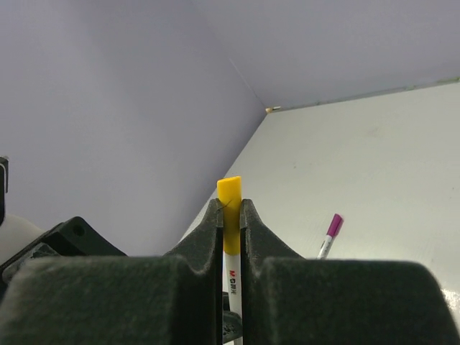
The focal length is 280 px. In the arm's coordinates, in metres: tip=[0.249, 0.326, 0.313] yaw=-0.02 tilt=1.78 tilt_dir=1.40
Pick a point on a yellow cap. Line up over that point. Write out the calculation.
Yellow cap: at (228, 187)
Where the gripper would land: below the picture
Gap right in the picture ≈ 0.008 m
Gap up in the picture ≈ -0.005 m (measured parallel to the ground, though from here the point appears above the landing spot)
Picture right, in the arm's axes = (cos(yaw), sin(yaw)) = (cos(-0.02), sin(-0.02)) = (1.000, -0.020)
Picture up, in the arm's axes = (-sin(yaw), cos(yaw)) = (0.020, 1.000)
Move = gap right × picture right + gap up × picture up = 0.008 × (1.000, -0.020) + (-0.005) × (0.020, 1.000) = (0.008, -0.005) m
Target = tip + move = (0.249, 0.326) + (0.008, -0.005) = (0.257, 0.321) m
Distance to move = √(0.008² + (-0.005)²) = 0.009 m
Lined up already (within 0.02 m)? 0.009 < 0.02, so yes
